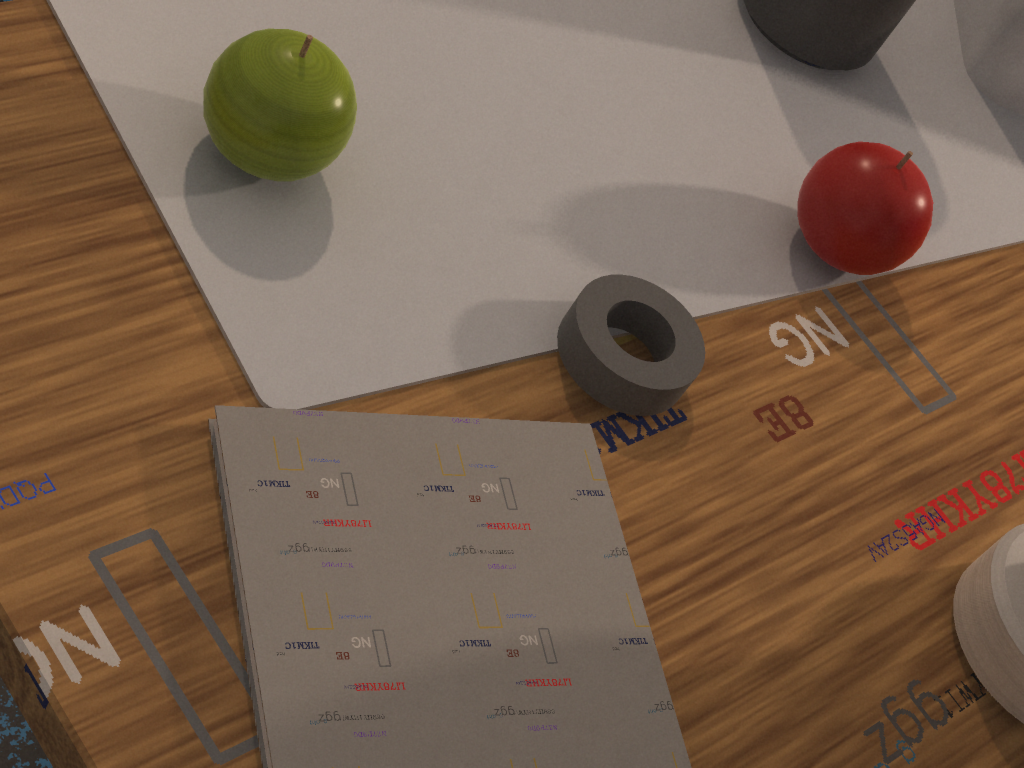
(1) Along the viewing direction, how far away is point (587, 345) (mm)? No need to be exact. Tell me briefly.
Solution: The image puts point (587, 345) at a depth of 733 mm.
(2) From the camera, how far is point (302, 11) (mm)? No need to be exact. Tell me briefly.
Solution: The camera sees point (302, 11) at a depth of 814 mm.
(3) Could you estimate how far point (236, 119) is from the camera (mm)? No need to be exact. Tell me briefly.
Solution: The camera sees point (236, 119) at a depth of 704 mm.
